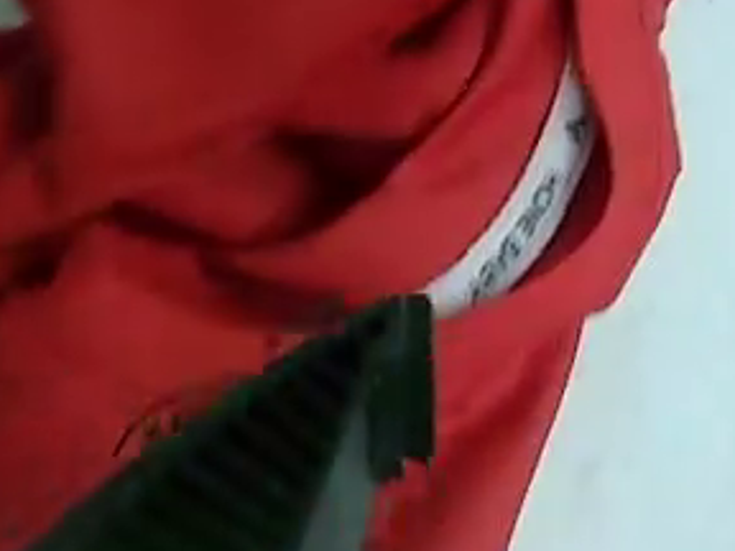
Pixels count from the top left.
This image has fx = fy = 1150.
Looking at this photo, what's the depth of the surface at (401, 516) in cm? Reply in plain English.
From where the picture was taken, the surface at (401, 516) is about 20.7 cm away.
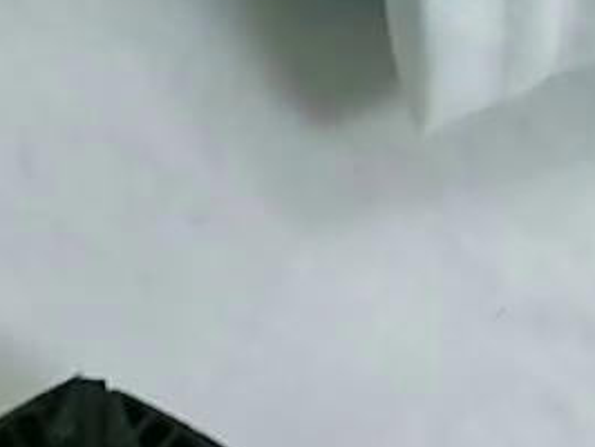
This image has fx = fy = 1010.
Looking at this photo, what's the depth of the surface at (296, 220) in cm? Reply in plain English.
From where the picture was taken, the surface at (296, 220) is about 14.2 cm away.
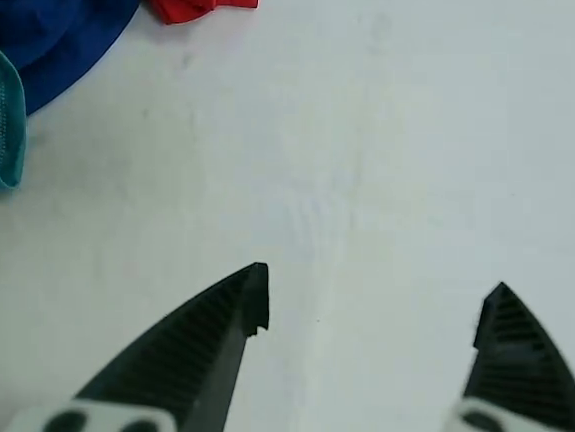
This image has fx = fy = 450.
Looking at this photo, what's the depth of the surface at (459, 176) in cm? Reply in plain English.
From where the picture was taken, the surface at (459, 176) is about 31.3 cm away.
